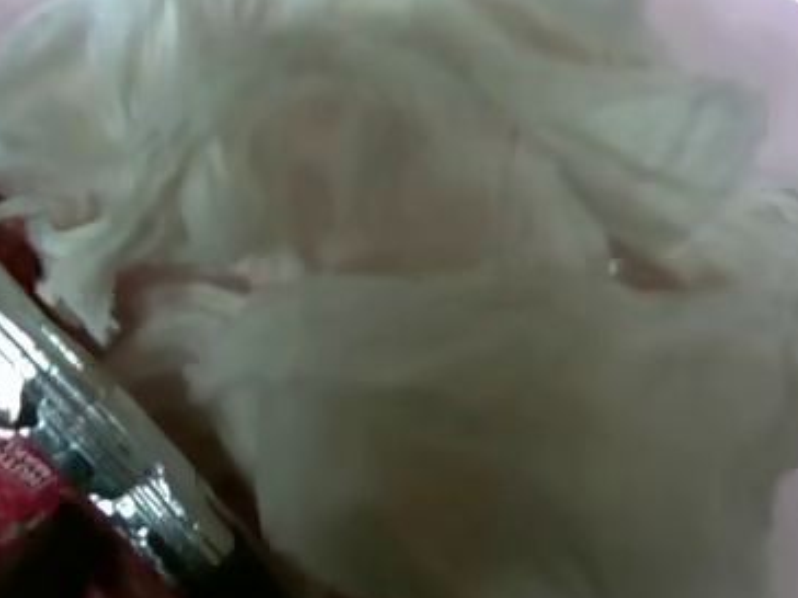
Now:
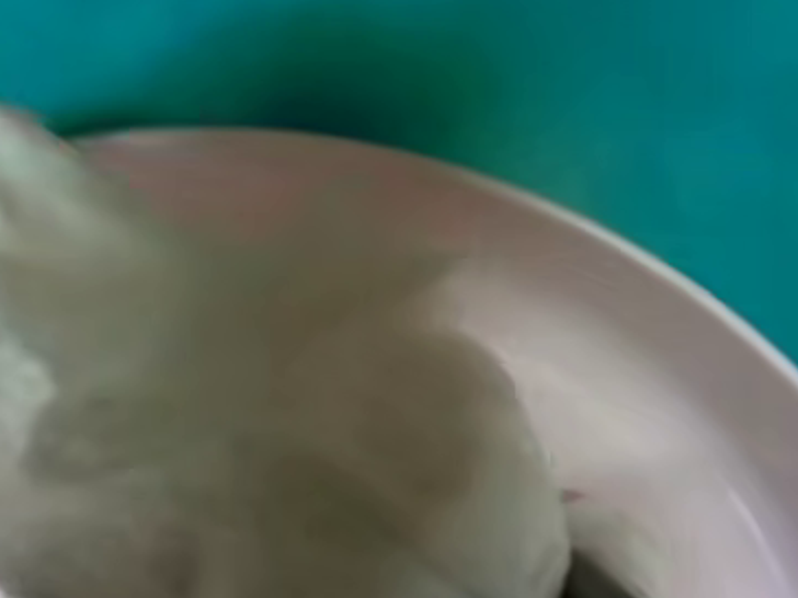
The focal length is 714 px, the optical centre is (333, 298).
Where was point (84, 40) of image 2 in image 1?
out of view
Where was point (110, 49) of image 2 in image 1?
out of view
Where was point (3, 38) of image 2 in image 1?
out of view
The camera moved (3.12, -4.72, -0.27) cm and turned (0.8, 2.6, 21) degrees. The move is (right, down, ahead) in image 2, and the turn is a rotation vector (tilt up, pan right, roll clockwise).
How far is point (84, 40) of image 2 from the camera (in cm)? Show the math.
In image 1: out of view, so can't triangulate
Estimated depth ≈ 9.5 cm
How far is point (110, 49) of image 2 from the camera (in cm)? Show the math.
In image 1: out of view, so can't triangulate
Estimated depth ≈ 9.5 cm
